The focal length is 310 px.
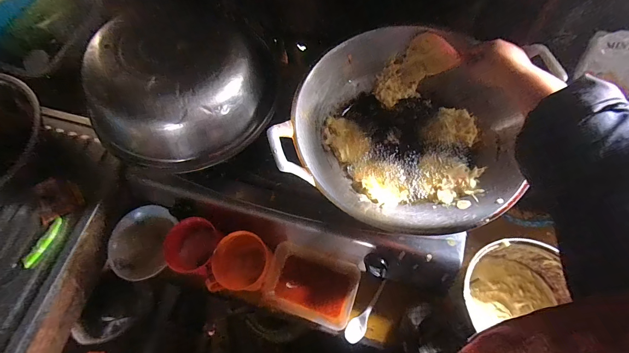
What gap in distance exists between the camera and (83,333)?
3.541ft

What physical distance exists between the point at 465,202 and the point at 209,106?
43.7 centimetres

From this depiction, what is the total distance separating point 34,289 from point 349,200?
0.615m

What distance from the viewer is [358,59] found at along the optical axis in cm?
60.1

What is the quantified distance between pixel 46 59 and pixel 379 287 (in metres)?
0.910

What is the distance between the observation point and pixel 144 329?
1.202 metres

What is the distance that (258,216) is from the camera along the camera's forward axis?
638mm

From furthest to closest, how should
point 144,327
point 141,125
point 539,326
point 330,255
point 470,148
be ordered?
point 144,327
point 330,255
point 470,148
point 141,125
point 539,326

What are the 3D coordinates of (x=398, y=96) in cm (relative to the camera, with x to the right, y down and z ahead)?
(16.9, -16.0, 62.8)

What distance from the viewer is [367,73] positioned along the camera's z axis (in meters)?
0.618

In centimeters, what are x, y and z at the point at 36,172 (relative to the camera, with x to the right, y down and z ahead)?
(-57.1, -0.8, 64.4)

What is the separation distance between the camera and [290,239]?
0.633m

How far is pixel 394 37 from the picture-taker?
59.0 cm

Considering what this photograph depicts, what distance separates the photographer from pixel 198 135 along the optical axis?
1.693 feet

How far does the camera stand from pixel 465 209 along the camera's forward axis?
0.497 metres

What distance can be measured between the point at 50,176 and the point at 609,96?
36.38 inches

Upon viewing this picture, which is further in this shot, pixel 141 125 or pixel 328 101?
pixel 328 101

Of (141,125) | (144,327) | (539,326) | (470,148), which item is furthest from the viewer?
(144,327)

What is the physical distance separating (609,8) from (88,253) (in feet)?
3.578

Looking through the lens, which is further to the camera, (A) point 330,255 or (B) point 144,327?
(B) point 144,327

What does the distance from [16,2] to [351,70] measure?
746mm

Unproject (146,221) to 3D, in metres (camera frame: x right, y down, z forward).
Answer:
(-0.381, 0.103, 0.711)

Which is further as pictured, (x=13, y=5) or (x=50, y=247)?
(x=13, y=5)
